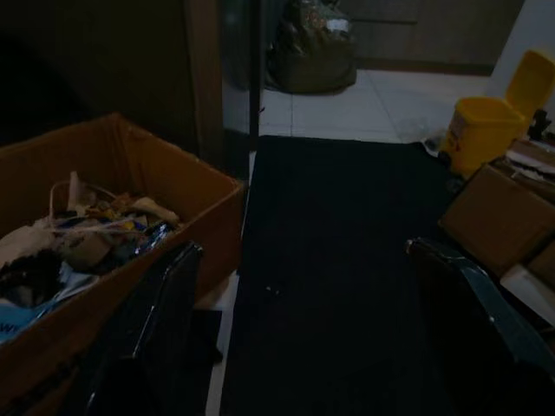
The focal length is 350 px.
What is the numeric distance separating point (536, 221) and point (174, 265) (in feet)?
3.602

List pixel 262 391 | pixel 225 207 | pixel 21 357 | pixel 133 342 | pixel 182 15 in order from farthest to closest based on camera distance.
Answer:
pixel 262 391 > pixel 182 15 > pixel 225 207 > pixel 21 357 > pixel 133 342

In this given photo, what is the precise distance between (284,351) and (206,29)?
0.734 metres

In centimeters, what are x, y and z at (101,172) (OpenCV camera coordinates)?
(-32.9, -6.3, 64.5)

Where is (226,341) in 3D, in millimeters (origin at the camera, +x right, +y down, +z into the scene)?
(-141, 337, 901)

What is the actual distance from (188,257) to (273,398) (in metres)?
0.815

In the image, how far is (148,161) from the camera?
63.0cm

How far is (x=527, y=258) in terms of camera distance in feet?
3.187

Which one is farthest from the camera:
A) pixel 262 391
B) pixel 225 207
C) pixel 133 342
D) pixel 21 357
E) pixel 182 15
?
pixel 262 391

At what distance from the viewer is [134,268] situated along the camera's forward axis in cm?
39.5

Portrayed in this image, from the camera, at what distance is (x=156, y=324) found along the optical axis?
0.238 feet

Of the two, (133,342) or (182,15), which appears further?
(182,15)

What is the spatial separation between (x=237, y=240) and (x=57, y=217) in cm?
27.3

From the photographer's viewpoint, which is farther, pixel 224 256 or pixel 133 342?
pixel 224 256

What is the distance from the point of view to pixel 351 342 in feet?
2.992

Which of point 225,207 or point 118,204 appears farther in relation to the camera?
point 118,204

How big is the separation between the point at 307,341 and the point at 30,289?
0.655 m

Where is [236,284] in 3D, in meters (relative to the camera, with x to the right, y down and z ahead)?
(-0.133, 0.223, 1.033)

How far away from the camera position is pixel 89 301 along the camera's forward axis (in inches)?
14.28

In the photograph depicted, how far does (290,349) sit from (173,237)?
22.92 inches

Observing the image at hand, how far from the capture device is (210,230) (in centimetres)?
48.7

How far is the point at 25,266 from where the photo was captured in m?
0.439

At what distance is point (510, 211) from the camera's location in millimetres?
992
